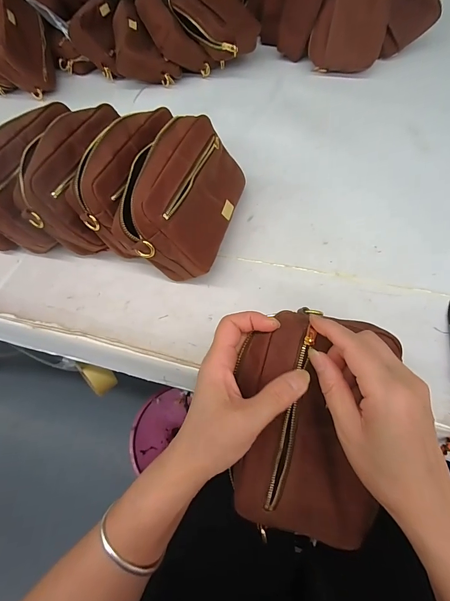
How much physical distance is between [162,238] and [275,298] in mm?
152

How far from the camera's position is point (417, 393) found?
0.693 ft

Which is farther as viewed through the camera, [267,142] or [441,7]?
[441,7]

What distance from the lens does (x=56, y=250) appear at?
0.454 m

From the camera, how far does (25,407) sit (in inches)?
57.91

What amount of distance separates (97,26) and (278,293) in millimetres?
742

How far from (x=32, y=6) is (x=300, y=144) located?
27.37 inches

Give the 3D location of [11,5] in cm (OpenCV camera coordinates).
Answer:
(-44.3, -61.1, 62.9)

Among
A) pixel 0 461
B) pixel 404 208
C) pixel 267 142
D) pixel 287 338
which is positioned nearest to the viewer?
pixel 287 338

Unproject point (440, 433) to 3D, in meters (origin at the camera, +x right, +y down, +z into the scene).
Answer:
(0.205, 0.125, 0.312)

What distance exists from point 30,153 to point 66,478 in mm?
1755

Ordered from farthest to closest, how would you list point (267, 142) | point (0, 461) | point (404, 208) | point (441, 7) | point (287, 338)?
point (0, 461)
point (441, 7)
point (267, 142)
point (404, 208)
point (287, 338)

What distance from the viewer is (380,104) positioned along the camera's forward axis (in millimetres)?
585

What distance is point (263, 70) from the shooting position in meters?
0.706

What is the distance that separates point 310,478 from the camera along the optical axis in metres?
0.270

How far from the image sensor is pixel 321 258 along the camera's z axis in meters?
0.418

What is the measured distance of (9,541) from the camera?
1497 mm

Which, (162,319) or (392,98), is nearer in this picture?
(162,319)

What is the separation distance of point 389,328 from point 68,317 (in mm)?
380

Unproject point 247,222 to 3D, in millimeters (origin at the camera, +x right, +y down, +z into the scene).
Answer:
(32, -114, 459)

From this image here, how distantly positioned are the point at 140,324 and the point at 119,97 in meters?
0.576

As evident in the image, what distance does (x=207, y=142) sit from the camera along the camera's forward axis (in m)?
0.389

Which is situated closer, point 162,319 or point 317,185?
point 162,319
